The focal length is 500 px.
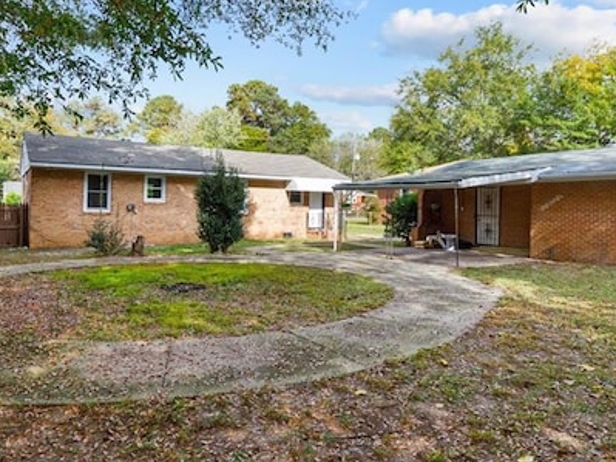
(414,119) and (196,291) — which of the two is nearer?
(196,291)

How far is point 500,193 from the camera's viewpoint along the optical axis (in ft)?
51.7

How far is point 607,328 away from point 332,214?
1595 cm

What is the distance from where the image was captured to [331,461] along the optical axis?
2.95 metres

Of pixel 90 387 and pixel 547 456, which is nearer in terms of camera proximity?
pixel 547 456

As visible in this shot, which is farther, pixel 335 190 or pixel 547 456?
pixel 335 190

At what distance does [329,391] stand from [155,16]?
3.61 m

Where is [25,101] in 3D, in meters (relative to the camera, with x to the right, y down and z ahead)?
(-3.20, -1.47, 5.58)

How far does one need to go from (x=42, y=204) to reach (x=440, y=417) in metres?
14.8

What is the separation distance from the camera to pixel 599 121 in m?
25.1

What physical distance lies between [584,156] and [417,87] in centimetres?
1853

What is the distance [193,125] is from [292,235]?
20.5m

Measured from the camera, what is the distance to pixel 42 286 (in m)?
8.19

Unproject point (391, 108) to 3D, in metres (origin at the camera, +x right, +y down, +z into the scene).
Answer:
(5.58, -8.20, 32.86)

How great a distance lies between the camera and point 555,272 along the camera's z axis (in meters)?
10.9

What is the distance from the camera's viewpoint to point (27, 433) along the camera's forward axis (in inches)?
127

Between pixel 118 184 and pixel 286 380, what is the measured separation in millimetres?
13842

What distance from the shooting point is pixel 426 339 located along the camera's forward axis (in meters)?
5.42

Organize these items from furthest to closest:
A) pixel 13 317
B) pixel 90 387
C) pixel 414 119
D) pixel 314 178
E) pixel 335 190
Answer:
pixel 414 119 → pixel 314 178 → pixel 335 190 → pixel 13 317 → pixel 90 387

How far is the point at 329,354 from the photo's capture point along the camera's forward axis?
4842mm

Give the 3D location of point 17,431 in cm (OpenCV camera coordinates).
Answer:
(-183, 126, 324)

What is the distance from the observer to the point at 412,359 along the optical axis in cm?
472

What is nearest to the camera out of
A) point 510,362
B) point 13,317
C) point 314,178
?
point 510,362
